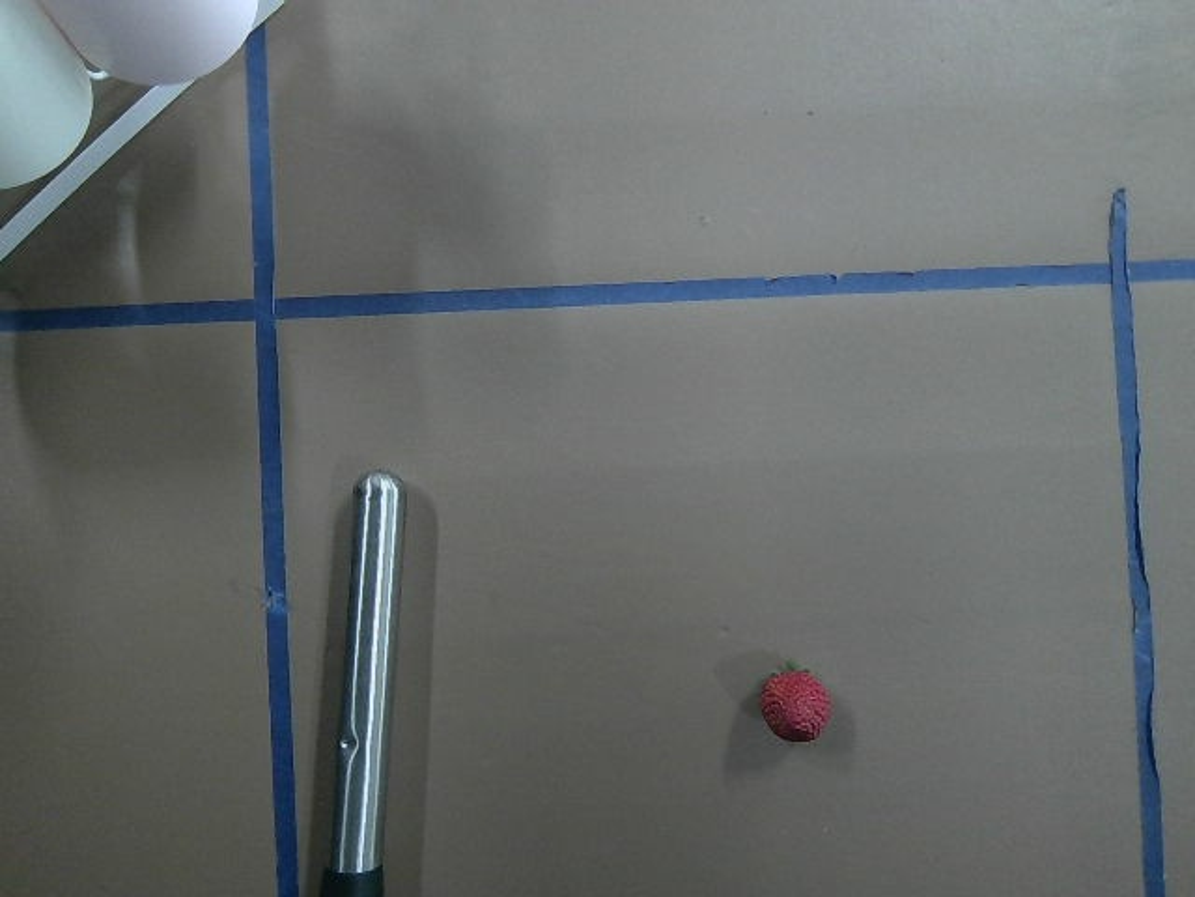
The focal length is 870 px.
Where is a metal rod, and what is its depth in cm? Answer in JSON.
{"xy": [363, 748], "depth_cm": 37.7}
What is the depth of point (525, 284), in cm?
40.3
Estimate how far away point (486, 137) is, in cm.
40.4
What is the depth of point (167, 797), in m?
0.395
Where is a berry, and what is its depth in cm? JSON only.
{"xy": [794, 701], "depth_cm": 37.4}
